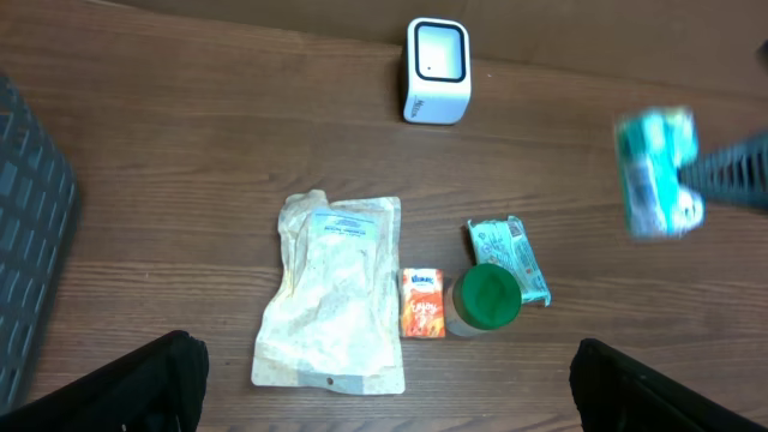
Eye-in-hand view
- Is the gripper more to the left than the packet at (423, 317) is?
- yep
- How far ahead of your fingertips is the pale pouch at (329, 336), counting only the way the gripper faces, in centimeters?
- roughly 24cm
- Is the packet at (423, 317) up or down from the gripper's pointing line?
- down
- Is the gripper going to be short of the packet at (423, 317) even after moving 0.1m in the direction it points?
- yep
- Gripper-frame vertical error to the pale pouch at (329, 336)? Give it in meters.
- down 0.22m
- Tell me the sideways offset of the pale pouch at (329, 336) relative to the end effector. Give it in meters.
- left 0.06m
